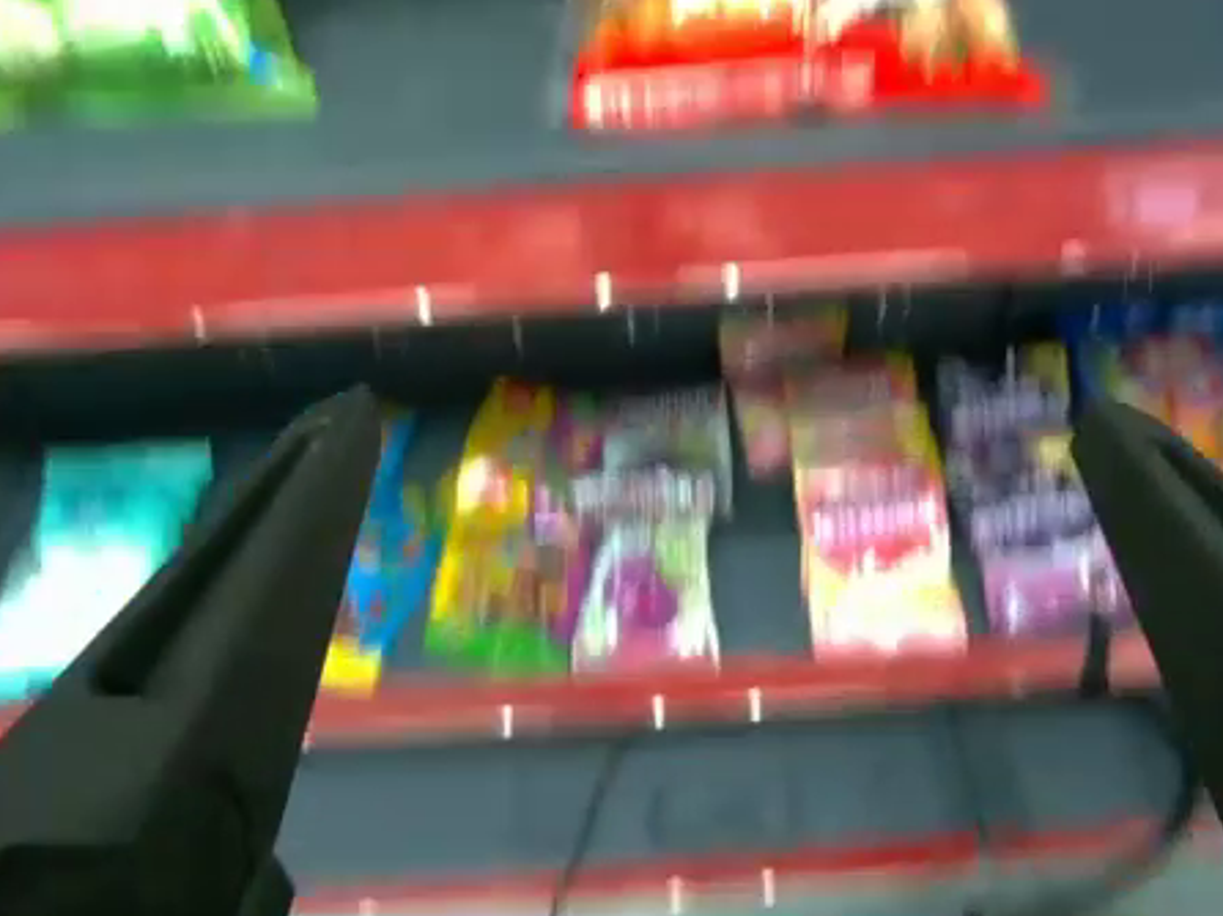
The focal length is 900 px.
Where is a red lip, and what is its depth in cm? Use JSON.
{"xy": [612, 242], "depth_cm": 32.6}
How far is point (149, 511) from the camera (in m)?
0.710
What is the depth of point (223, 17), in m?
0.345
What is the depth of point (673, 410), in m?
0.780
